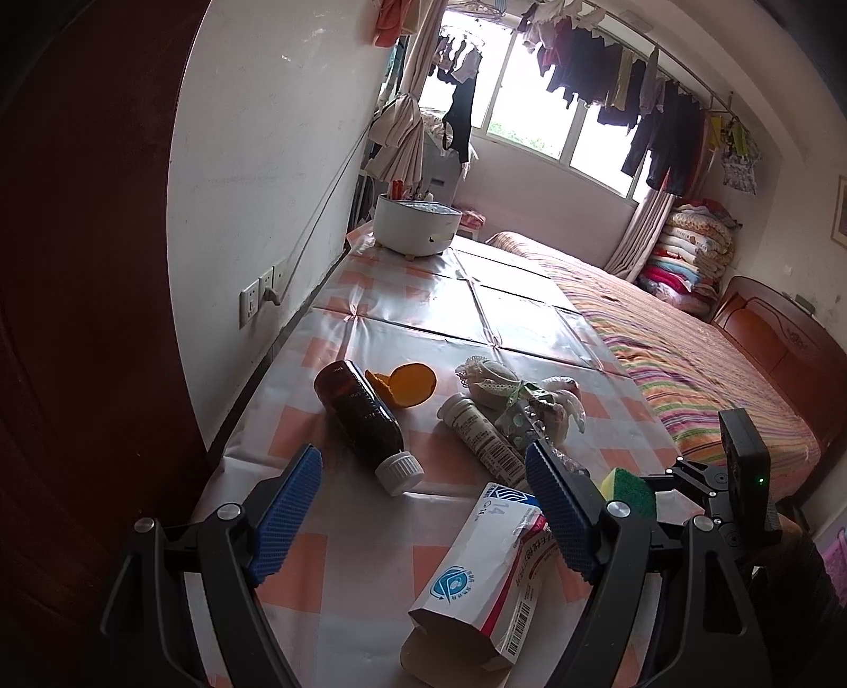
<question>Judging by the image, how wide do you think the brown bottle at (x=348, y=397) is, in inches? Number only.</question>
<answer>1.6</answer>
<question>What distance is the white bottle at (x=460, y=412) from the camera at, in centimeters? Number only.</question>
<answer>28.5</answer>
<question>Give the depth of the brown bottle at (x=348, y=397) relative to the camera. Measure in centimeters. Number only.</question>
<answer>24.0</answer>
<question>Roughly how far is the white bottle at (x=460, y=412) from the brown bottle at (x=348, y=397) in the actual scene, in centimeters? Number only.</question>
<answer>10.1</answer>
